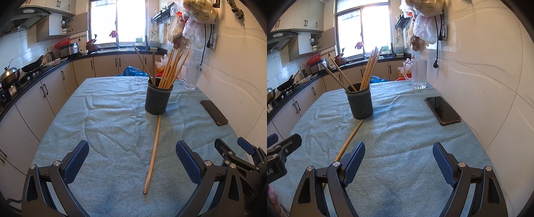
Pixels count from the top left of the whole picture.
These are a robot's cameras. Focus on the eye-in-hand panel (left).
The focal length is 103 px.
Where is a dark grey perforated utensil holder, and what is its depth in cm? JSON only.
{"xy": [158, 99], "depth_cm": 29.7}
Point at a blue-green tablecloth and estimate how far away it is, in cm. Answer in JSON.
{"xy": [108, 117], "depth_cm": 32.1}
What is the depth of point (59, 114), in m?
0.320
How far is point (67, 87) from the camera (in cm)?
122.4
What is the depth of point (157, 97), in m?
0.293
